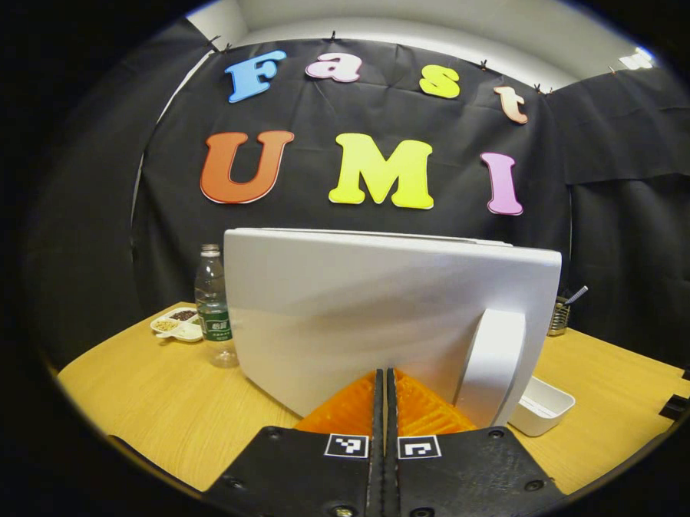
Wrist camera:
Depth to the surface at column 398, row 101, please.
About 72.6 cm.
How much distance separates the camera from the surface at column 499, row 165?
About 71.4 cm.
Point to a utensil holder. If it isn't there, say "none".
column 559, row 314
